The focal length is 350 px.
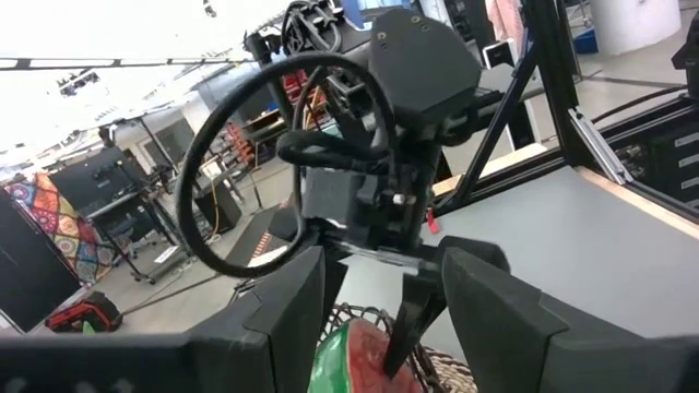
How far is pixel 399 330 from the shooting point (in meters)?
0.24

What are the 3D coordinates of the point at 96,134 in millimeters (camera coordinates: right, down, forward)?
(-3087, -784, 4222)

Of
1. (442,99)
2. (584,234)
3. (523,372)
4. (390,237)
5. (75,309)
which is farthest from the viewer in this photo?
(75,309)

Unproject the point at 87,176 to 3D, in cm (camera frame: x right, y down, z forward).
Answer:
(-255.6, -22.7, 338.0)

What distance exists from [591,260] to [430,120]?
35.8 centimetres

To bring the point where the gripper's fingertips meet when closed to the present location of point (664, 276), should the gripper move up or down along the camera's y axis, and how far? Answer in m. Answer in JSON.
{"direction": "down", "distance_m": 0.062}

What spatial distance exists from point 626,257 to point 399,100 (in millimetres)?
384

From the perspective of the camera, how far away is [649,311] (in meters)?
0.34

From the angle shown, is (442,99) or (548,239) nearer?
(442,99)

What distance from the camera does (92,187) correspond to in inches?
133.89

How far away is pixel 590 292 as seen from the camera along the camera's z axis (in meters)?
0.39

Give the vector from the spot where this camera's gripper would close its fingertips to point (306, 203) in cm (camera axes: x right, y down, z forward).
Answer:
(-4.0, -1.7, 11.6)

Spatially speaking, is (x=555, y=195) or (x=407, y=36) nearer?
(x=407, y=36)

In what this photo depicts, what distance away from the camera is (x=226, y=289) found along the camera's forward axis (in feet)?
9.13

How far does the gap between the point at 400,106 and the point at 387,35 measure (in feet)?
0.16

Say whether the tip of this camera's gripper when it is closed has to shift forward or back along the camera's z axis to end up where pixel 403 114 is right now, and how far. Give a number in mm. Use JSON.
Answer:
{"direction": "forward", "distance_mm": 93}

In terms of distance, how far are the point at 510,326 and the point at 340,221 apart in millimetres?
148

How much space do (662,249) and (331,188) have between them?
417 mm

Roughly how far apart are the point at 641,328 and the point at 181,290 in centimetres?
344.4

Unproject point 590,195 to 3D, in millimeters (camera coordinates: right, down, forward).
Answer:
(368, -6, 542)

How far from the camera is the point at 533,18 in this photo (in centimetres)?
55.2

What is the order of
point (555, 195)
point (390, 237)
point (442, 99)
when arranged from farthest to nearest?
point (555, 195) → point (390, 237) → point (442, 99)

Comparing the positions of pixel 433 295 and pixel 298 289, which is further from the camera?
pixel 433 295

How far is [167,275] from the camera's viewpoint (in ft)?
12.16

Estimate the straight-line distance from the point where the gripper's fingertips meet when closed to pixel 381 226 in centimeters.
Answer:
11.0

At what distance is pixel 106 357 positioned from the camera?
0.04m

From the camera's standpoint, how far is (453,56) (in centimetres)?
20.7
